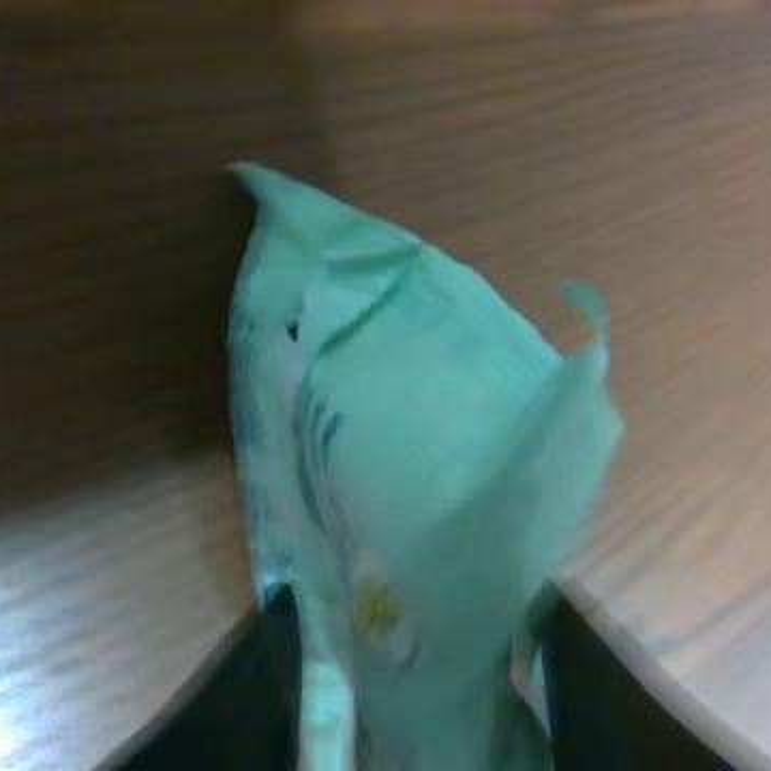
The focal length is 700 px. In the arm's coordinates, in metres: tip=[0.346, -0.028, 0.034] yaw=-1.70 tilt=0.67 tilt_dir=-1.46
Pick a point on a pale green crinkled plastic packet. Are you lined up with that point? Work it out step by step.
Pale green crinkled plastic packet: pixel (427, 431)
Going straight down, the gripper lands at: (396, 637)
Error right in the image ~ 0.010 m
Error up in the image ~ 0.025 m
Image right, in the arm's axes = (cos(yaw), sin(yaw)) = (cos(-1.70), sin(-1.70)) = (-0.129, -0.992)
Image up, in the arm's axes = (-sin(yaw), cos(yaw)) = (0.992, -0.129)
Move = error right * image right + error up * image up = 0.010 * (-0.129, -0.992) + 0.025 * (0.992, -0.129) = (0.024, -0.013) m
New position = tip + move = (0.346, -0.028) + (0.024, -0.013) = (0.370, -0.041) m
Length of the move = sqrt(0.024**2 + (-0.013)**2) = 0.027 m
Lined up (within 0.02 m)? 0.027 >= 0.02, so no
